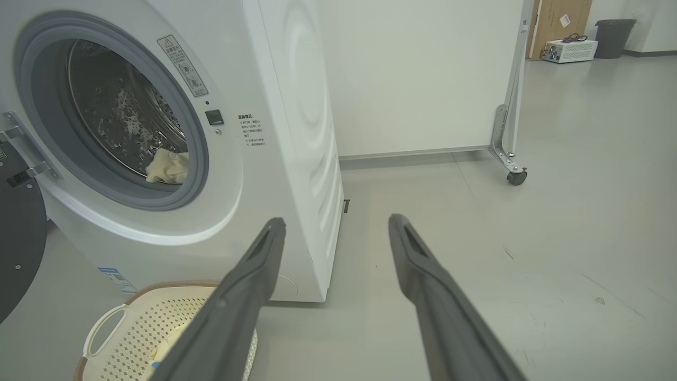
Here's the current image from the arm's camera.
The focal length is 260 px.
How far is the dark bin at x=612, y=37 from me, looking through this camera? Reply in plain English. Close to 75.3 inches.
Do you think pixel x=586, y=64 or the white partition panel at x=423, y=79 is closer to the camera? Reply in plain English. The white partition panel at x=423, y=79, it seems.
closer one? pixel x=439, y=96 / pixel x=259, y=51
Reply in plain English. Pixel x=259, y=51 is in front.
Depth reading at pixel x=127, y=316? Reply in plain English. Maybe 20.6 inches.
